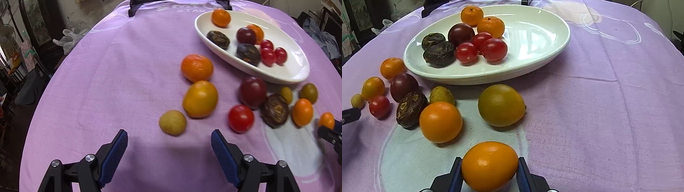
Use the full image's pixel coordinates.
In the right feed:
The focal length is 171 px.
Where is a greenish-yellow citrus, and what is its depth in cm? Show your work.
Position in the image: (501, 105)
Opposite edges: (491, 85), (511, 125)
Apparent span = √((511 − 491)² + (125 − 85)²) = 45 px
Real span ≈ 3.8 cm
Depth = focal length × real span / apparent span = 171 × 3.8 / 45 = 14.4 cm
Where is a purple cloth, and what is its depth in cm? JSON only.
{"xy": [614, 124], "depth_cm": 13.8}
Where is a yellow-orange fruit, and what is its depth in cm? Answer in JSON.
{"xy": [372, 88], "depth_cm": 20.2}
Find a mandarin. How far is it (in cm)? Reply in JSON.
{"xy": [393, 68], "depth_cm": 22.8}
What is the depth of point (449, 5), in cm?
49.5
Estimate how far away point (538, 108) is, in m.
0.17
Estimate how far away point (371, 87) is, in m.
0.20
